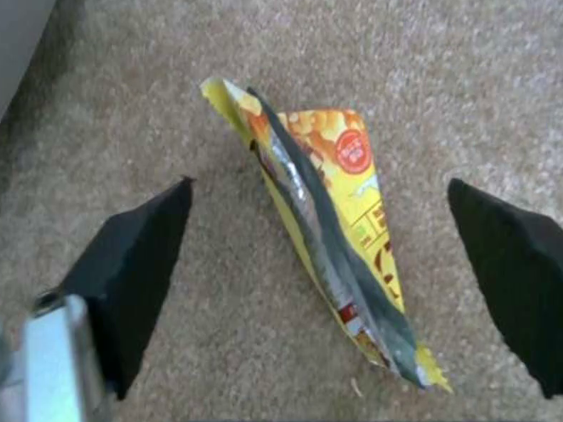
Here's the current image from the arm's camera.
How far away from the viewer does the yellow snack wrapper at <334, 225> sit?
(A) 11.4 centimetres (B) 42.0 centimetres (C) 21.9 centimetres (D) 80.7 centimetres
A
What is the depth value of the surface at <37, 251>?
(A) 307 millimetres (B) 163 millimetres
B
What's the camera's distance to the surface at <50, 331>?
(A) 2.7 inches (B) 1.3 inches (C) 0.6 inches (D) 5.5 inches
A
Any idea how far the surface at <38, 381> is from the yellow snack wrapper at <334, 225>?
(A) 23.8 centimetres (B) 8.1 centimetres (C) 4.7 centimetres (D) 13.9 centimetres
B
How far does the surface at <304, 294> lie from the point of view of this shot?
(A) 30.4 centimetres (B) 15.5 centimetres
B
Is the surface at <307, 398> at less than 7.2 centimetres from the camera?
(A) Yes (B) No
B
